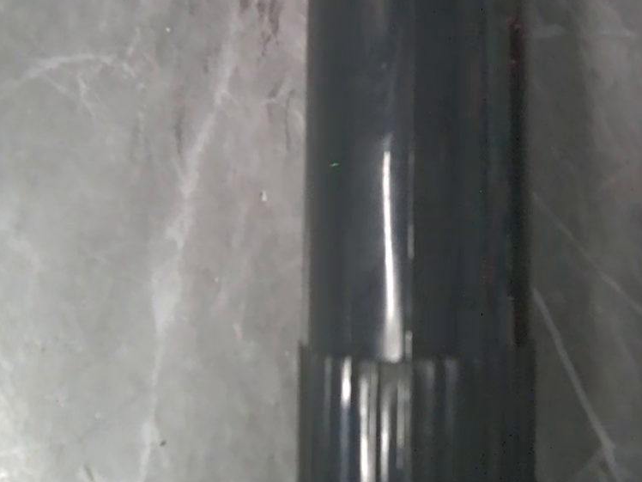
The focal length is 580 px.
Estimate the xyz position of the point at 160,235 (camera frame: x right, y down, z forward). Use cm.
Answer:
(-3.0, -0.1, 11.8)

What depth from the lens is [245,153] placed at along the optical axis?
12.0 cm

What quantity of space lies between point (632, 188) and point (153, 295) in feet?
0.343

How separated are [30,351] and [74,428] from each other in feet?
0.051

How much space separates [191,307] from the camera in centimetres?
11.7

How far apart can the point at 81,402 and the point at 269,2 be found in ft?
0.269

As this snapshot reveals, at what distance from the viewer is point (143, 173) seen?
0.118 m

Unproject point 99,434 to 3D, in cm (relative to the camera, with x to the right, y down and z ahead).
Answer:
(-3.9, 3.3, 11.5)

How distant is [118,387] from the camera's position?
0.115 meters

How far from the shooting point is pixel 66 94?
119 millimetres

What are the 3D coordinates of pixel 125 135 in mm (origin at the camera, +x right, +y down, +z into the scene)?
(-37, -20, 119)

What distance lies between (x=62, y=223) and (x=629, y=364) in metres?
0.119

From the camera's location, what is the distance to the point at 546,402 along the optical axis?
118mm

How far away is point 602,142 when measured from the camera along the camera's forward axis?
0.404 feet

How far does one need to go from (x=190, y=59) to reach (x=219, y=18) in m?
0.010

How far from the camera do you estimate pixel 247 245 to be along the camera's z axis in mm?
118

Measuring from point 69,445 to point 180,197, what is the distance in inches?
1.84

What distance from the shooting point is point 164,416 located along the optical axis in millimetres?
115
